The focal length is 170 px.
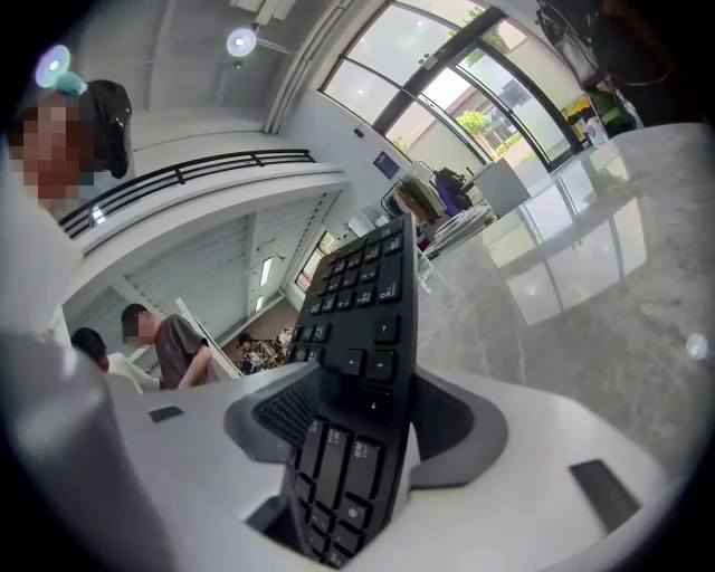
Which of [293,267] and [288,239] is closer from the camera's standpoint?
[288,239]

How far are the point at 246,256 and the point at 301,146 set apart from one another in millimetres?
2887

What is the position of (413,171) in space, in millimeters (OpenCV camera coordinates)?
(894, -1768, 2319)

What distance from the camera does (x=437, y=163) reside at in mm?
2531

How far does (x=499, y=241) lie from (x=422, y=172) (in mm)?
2659

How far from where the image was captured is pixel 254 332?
5.299m

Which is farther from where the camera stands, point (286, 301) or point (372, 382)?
point (286, 301)

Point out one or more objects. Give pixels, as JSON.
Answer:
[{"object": "keyboard", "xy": [360, 325]}]

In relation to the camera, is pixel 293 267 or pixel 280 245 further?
pixel 293 267

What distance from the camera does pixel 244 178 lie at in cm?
174.4

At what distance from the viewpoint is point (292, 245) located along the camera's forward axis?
4698 mm

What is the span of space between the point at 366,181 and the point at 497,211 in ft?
7.856

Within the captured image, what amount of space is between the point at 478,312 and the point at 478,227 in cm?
198.0

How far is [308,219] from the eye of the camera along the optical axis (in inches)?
164.69

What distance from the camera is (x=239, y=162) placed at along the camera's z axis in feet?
7.133

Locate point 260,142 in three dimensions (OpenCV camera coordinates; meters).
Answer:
(-2.141, -3.130, 2.803)

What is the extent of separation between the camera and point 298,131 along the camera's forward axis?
3.104 meters

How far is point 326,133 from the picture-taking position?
289.3 cm
